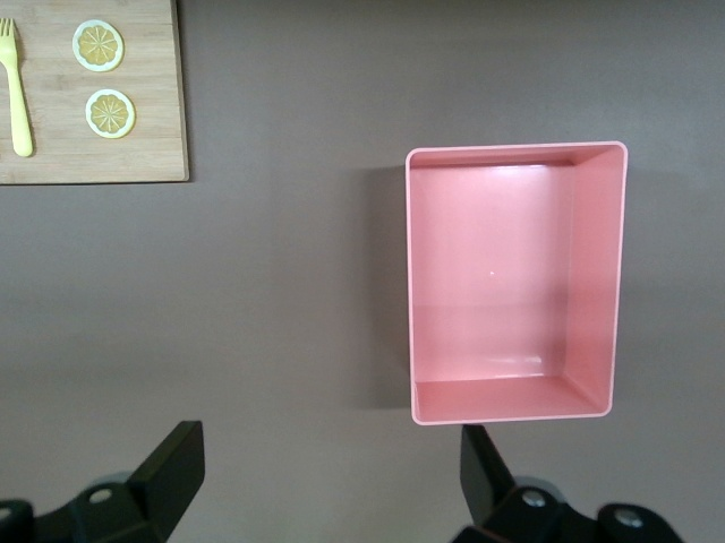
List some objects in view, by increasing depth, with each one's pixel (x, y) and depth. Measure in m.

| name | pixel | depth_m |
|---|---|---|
| lemon slice | [97, 45] | 0.523 |
| wooden cutting board | [57, 88] | 0.533 |
| lemon slice | [110, 113] | 0.537 |
| pink plastic bin | [515, 251] | 0.591 |

